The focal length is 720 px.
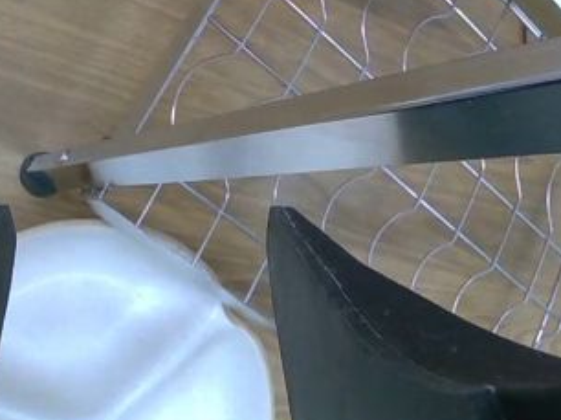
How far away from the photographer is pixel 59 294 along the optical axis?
1.173 ft

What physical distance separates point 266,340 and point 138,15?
211 millimetres

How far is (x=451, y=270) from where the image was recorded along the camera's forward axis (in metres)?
0.543

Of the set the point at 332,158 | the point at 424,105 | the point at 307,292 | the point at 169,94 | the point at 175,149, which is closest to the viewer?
the point at 307,292

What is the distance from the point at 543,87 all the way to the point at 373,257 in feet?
1.274

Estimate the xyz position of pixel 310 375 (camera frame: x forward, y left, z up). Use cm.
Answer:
(11.1, -0.4, -2.4)

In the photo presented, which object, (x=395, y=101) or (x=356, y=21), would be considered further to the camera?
(x=356, y=21)

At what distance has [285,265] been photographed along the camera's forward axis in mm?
134

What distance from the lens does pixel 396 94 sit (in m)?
0.144

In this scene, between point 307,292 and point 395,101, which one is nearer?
point 307,292

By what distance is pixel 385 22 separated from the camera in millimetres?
507

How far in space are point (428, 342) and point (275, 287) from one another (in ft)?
0.209

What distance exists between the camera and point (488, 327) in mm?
565

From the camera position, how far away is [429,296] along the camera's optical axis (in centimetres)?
53.2

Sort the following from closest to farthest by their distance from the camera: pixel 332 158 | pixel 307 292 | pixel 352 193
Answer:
pixel 307 292, pixel 332 158, pixel 352 193

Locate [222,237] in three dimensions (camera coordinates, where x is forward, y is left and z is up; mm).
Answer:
(434, 35, -16)

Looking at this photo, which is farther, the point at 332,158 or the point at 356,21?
the point at 356,21

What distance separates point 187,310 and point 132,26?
0.163 meters

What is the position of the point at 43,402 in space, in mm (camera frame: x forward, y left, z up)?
(346, 115, -94)

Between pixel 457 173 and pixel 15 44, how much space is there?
33.1cm

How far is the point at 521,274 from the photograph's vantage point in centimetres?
58.4

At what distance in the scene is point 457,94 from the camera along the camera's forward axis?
0.430 ft

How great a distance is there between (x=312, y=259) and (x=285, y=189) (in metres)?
0.348
